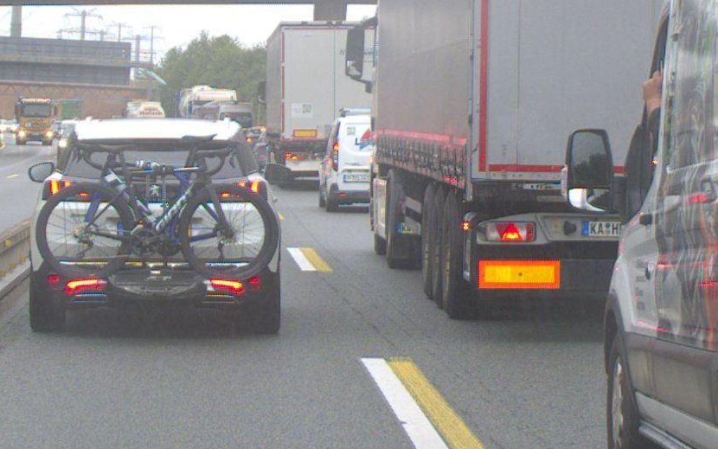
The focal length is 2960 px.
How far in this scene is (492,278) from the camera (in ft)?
68.1

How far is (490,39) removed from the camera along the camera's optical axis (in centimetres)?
2076

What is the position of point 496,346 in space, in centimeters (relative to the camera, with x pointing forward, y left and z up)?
(2062, -95, -84)

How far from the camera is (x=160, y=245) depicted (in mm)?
19936

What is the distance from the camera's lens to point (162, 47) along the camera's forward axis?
20040mm

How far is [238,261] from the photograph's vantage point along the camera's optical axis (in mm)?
20635

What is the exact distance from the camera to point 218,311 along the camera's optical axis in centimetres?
2100

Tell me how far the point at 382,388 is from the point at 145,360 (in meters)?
2.34

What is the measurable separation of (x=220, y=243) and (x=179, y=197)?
0.46 meters

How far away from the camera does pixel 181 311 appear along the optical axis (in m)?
20.3

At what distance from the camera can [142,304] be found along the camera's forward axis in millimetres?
20009

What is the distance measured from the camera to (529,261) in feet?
68.6

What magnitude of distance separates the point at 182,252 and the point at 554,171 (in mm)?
2717

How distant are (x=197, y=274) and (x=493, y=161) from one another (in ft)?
7.53

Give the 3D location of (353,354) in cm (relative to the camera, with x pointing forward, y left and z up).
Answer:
(2012, 4, -87)

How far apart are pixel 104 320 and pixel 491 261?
268 cm

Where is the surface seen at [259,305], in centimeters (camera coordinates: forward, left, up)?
(2003, 68, -54)
